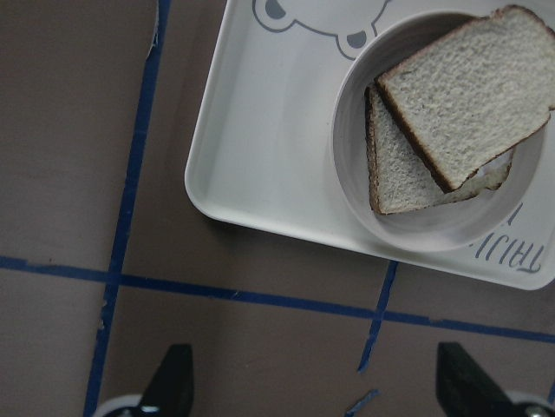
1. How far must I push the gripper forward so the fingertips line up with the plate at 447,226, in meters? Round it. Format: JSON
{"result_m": 0.22}
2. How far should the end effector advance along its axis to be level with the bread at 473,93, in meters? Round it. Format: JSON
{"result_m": 0.16}
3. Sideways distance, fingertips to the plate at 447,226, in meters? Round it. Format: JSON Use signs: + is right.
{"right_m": 0.14}
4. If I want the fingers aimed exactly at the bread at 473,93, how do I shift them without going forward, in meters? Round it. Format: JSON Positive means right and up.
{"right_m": 0.13, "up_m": 0.13}
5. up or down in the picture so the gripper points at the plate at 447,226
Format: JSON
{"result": "up"}
